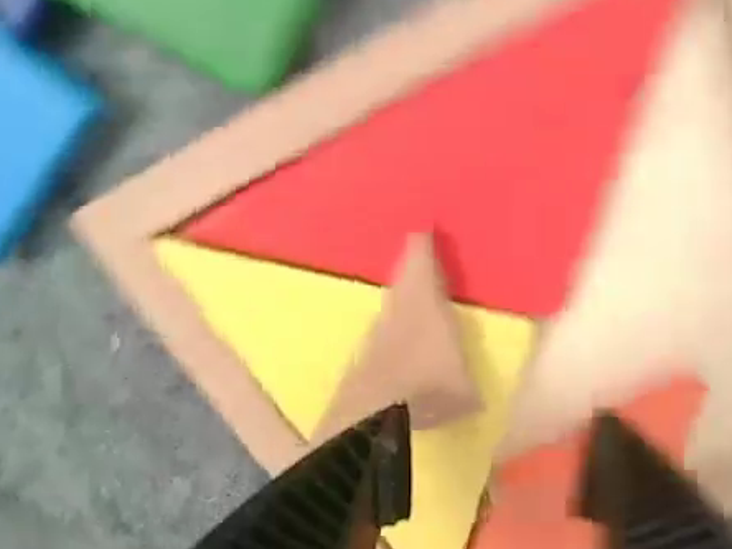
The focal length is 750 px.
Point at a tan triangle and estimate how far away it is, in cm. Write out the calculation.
Location: (411, 361)
Edges: (367, 336), (477, 390)
Size in the image = √((477 − 367)² + (390 − 336)²) = 123 px
True size ≈ 2.3 cm
Depth = focal length × true size / size in the image = 750 × 2.3 / 123 = 14.0 cm
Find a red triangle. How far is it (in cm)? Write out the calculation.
Location: (495, 162)
Edges: (437, 79), (562, 300)
Size in the image = √((562 − 437)² + (300 − 79)²) = 254 px
True size ≈ 4.6 cm
Depth = focal length × true size / size in the image = 750 × 4.6 / 254 = 13.6 cm
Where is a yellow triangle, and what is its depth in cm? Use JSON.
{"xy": [297, 323], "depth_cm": 13.6}
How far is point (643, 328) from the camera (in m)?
0.154
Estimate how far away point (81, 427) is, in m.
0.148
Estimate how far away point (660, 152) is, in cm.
14.2
